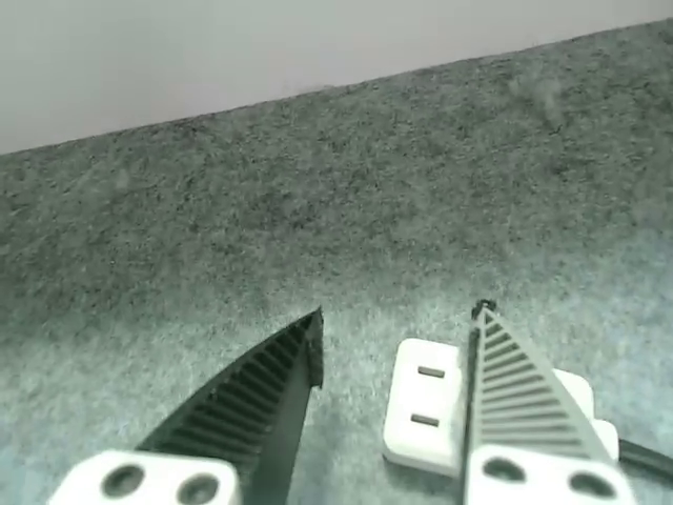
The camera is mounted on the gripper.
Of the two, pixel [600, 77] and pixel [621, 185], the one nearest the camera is pixel [621, 185].
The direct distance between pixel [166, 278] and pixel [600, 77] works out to 18.9 cm.
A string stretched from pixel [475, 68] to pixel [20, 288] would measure 20.4 cm.
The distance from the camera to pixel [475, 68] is 20.6 cm.
